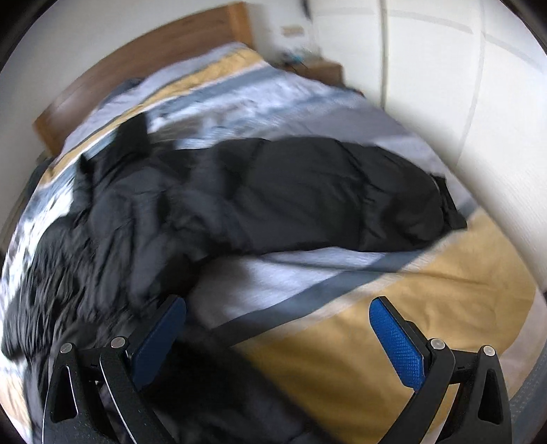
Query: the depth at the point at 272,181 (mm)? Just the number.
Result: 220
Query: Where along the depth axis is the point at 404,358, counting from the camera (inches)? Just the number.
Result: 2.4
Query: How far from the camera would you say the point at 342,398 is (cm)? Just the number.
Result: 12.2
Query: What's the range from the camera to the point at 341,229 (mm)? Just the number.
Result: 182
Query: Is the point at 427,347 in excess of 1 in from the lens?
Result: yep
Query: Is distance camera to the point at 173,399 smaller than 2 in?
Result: nope
